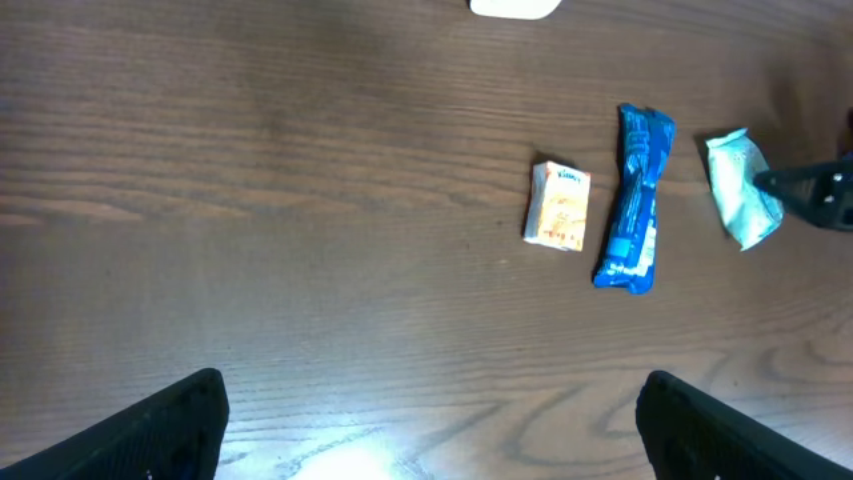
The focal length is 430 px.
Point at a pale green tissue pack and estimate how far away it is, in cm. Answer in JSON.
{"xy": [751, 208], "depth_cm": 49.3}
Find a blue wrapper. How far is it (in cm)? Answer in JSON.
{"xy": [627, 271], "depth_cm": 42.7}
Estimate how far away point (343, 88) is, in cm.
37.0
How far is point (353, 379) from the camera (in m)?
0.36
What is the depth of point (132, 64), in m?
0.32
